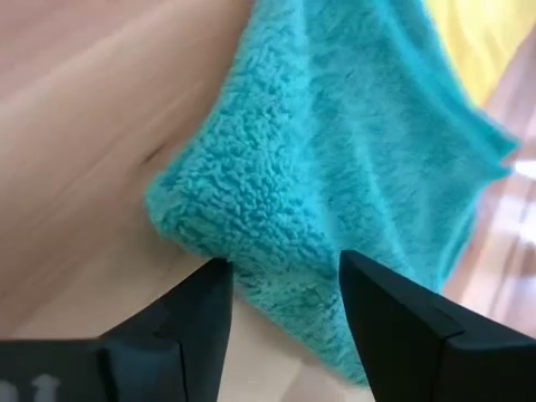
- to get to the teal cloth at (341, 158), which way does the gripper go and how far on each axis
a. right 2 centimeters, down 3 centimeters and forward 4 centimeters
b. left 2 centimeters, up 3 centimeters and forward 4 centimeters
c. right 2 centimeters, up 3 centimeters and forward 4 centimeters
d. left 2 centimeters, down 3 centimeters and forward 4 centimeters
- c
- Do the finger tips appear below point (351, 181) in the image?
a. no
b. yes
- b
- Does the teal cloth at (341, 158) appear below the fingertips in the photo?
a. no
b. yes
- a
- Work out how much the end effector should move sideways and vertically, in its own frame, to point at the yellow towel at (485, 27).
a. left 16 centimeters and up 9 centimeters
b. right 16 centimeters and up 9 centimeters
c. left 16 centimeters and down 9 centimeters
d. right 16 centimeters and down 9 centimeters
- b
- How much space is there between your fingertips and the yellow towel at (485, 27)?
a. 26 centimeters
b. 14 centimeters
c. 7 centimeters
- a
